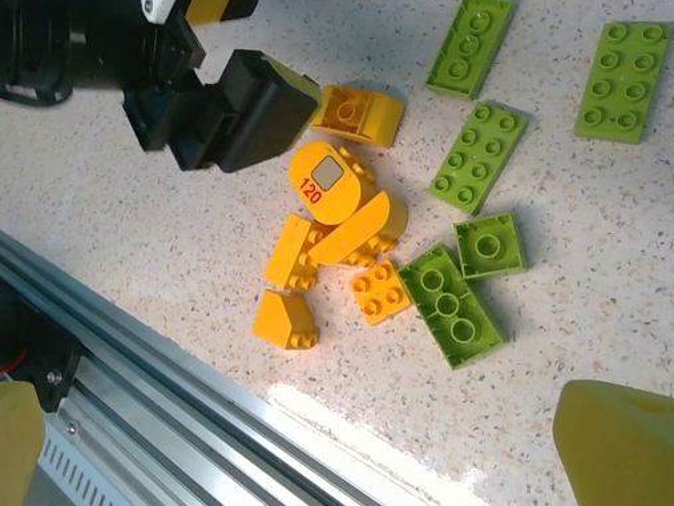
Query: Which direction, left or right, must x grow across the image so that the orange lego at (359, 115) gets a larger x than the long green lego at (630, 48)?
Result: left
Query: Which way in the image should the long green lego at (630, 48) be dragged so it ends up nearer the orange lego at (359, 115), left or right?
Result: left
